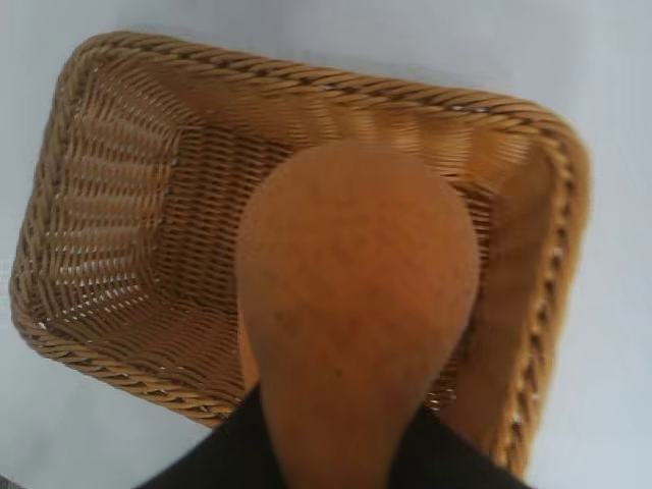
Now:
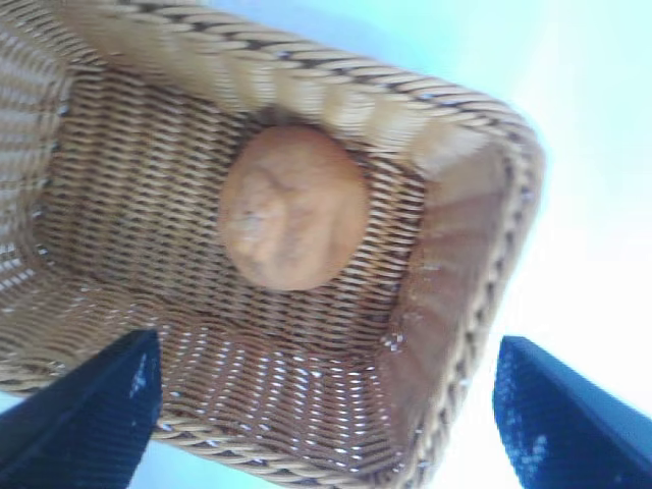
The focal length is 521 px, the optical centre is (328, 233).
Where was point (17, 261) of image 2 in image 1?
[137, 287]
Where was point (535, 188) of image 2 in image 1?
[578, 182]
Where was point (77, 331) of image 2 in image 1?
[179, 343]
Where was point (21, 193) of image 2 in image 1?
[142, 229]
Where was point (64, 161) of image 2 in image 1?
[174, 203]
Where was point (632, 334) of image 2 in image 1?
out of view
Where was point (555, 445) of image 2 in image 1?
on the gripper
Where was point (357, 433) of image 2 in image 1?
hidden
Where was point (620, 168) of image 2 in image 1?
out of view
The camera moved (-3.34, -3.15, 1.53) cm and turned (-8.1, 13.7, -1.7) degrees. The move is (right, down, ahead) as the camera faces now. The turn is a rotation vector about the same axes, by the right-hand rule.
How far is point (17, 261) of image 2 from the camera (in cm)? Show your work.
Same point in image 1: (137, 287)
Lens distortion: small
With the camera's turn undone = (137, 287) rotated by (8.1, -13.7, 1.7) degrees = (-21, 207)
Shift in y = 207 − 261 = -54 px
Pixels from centre = 207 − 233 = -26 px
Depth = (focal length × move down − pixels from centre × move ahead) / shift = (521 × (-3.15) − (-26) × 1.53) / (-54) = (-1641.15 − (-39.78)) / (-54) = -1601.37 / (-54) = 29.7 cm
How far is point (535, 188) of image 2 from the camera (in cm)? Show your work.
Same point in image 1: (578, 182)
Lens distortion: small
With the camera's turn undone = (578, 182) rotated by (8.1, -13.7, 1.7) degrees = (444, 118)
Shift in x = 444 − 535 = -91 px
Pixels from centre = 444 − 328 = 116 px
Depth = (focal length × move right − pixels from centre × move ahead) / shift = (521 × (-3.34) − 116 × 1.53) / (-91) = (-1740.14 − 177.48) / (-91) = -1917.62 / (-91) = 21.1 cm
